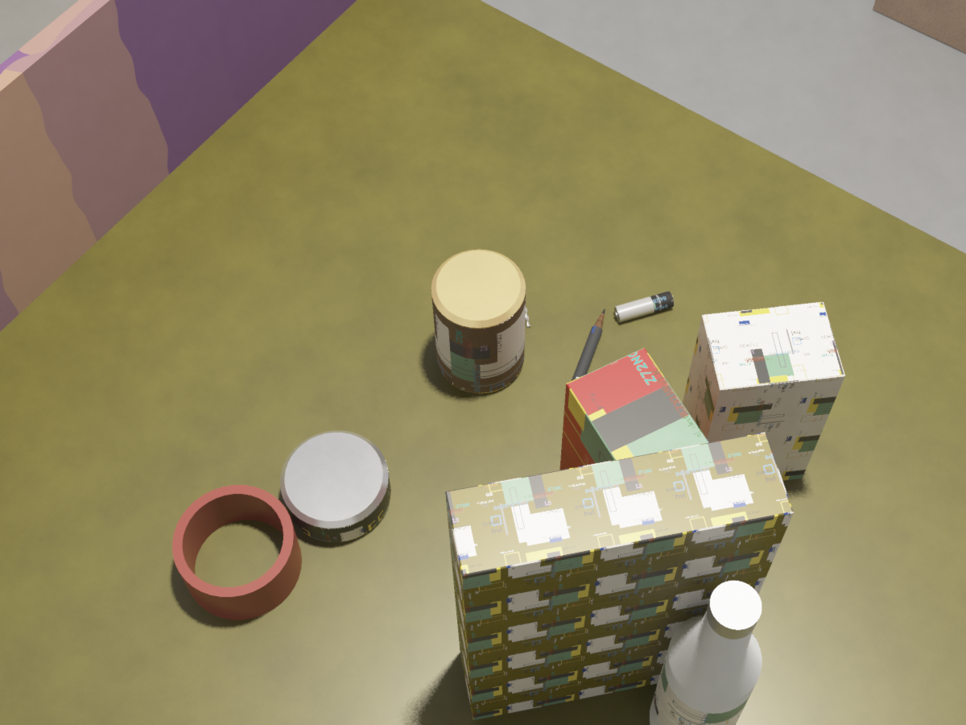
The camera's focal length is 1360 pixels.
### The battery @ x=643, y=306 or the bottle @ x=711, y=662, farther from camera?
I'd go with the battery.

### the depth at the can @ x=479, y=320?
It's about 41.1 inches away.

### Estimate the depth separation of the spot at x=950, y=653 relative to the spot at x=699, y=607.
The gap is 5.3 inches.

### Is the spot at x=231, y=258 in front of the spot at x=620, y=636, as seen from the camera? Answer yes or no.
no

